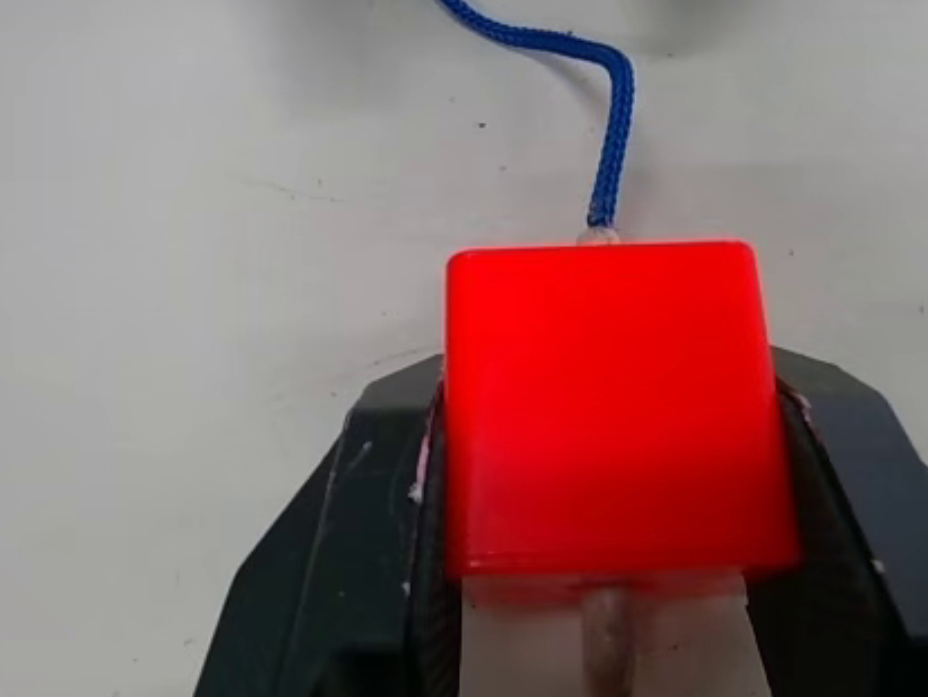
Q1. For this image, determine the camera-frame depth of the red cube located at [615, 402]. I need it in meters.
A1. 0.075m.

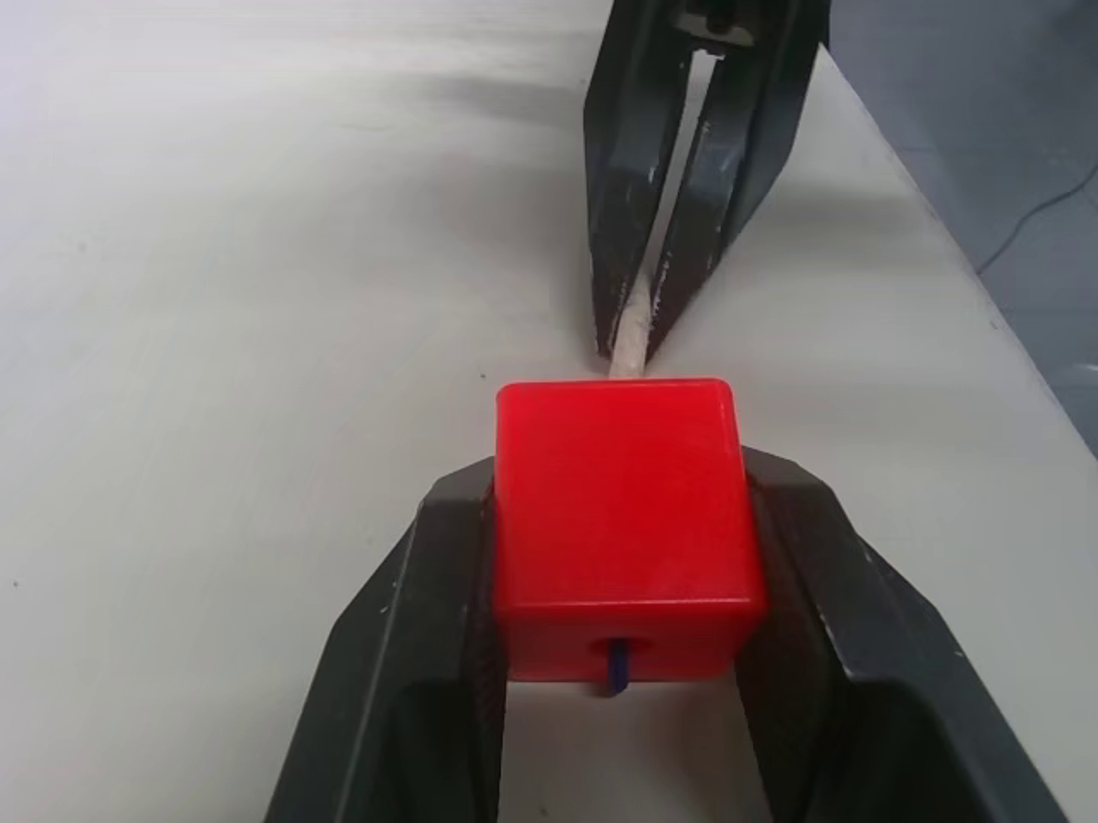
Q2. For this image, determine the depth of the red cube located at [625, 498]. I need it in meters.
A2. 0.074m.

